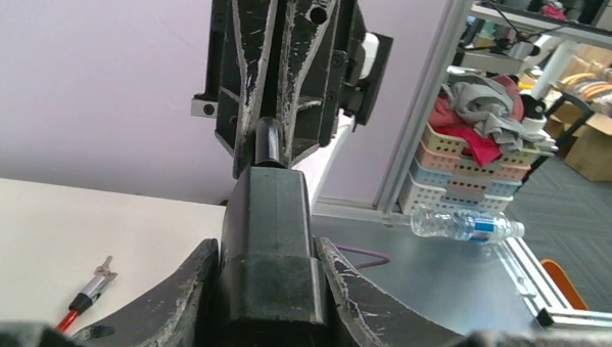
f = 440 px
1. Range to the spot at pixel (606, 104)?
It's roughly 332.5 cm from the lens.
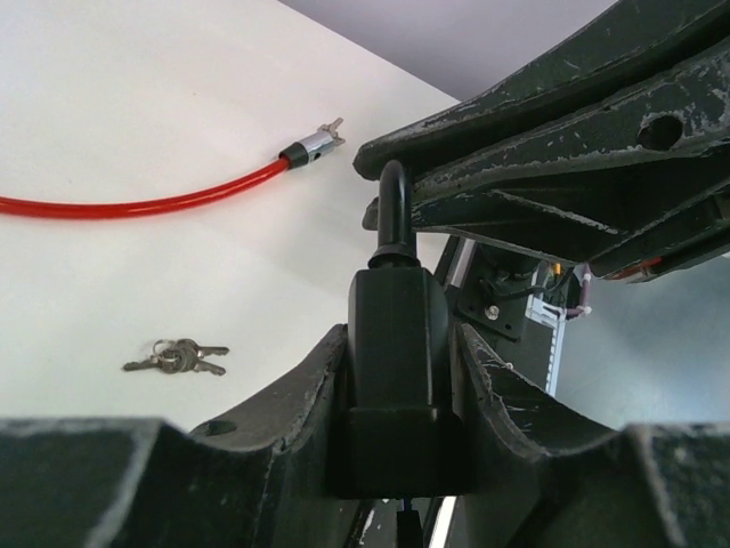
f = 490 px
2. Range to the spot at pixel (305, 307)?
It's roughly 42.7 cm from the lens.
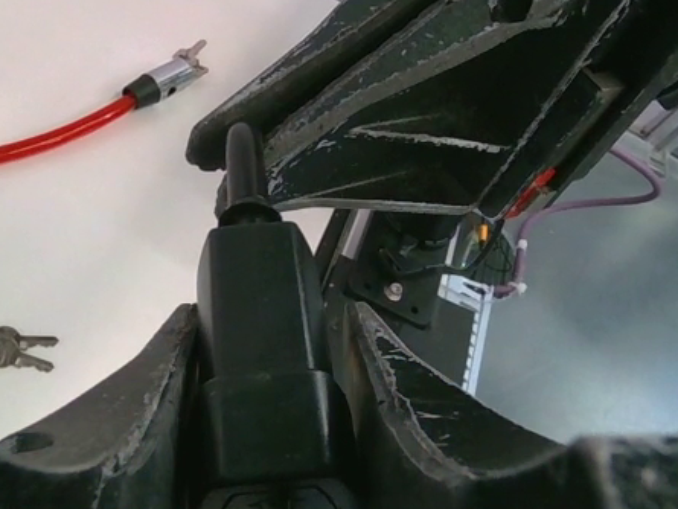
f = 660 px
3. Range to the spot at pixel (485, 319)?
It's roughly 53.3 cm from the lens.
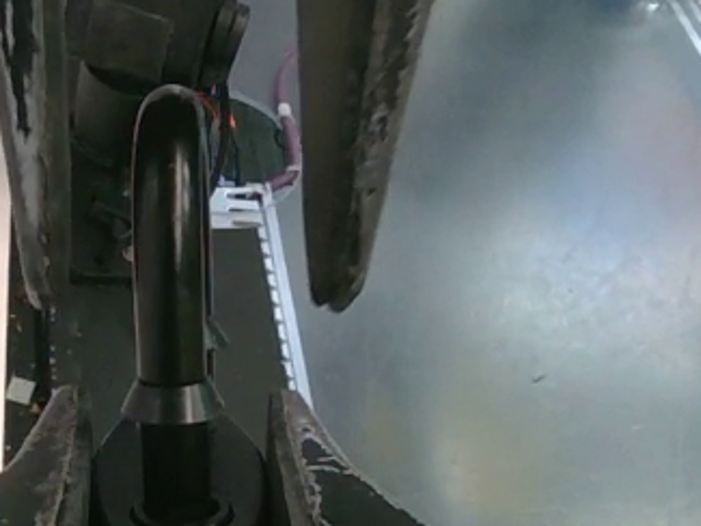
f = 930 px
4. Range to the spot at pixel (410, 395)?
It's roughly 49.0 cm from the lens.
